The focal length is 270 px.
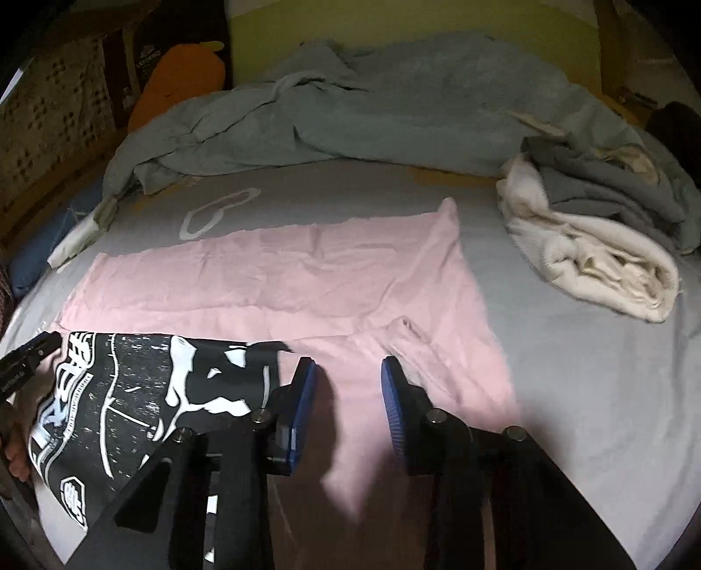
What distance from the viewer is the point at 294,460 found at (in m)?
0.067

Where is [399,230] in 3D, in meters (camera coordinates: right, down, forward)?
(0.040, -0.053, 0.213)

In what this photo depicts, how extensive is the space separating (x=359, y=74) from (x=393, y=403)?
0.784 meters

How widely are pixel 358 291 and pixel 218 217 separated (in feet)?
0.823

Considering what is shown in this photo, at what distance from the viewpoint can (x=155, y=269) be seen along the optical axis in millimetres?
232

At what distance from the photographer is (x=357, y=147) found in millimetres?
367

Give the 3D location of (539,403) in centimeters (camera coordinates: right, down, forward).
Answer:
(9.8, 5.5, 10.5)

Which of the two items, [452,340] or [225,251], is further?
[225,251]

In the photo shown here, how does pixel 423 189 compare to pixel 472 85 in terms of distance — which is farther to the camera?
pixel 472 85

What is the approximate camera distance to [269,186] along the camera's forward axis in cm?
36.3

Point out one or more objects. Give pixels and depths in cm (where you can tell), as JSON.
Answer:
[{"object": "black-and-white printed garment", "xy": [132, 395], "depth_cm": 11.4}, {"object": "bed", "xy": [592, 395]}]

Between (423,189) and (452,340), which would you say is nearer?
(452,340)

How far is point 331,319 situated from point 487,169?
30.7 cm

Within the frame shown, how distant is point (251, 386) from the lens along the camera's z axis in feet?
0.401

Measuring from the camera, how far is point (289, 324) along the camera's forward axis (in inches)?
6.25

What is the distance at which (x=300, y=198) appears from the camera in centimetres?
30.7

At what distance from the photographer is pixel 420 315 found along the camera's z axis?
0.148 meters

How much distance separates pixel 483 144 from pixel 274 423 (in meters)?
0.385
